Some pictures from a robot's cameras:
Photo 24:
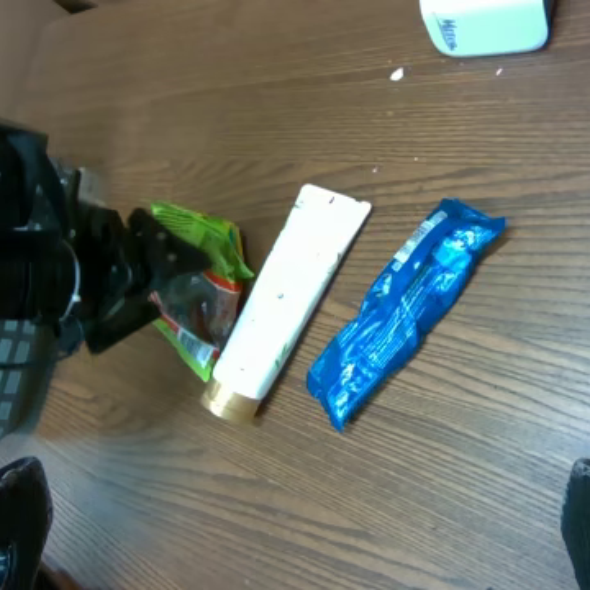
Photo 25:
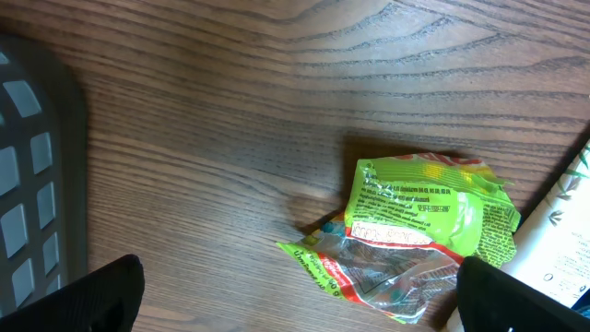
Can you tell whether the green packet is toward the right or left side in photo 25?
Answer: Right
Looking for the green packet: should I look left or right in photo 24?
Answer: Left
